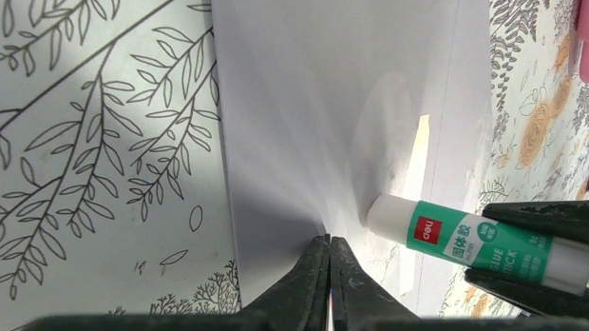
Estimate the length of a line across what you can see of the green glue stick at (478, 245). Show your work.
Actual size ≈ 1.8 cm
Edge pixels: (473, 266), (486, 218)
Apparent size = √((486 - 473)² + (266 - 218)²) = 50 px
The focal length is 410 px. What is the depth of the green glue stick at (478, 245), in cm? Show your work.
Depth = focal length × actual size / apparent size = 410 × 1.8 / 50 = 14.8 cm
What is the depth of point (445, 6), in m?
0.160
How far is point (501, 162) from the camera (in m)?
0.254
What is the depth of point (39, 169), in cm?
8.3
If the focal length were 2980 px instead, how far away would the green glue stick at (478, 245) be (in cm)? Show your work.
Depth = focal length × actual size / apparent size = 2980 × 1.8 / 50 = 107.3 cm
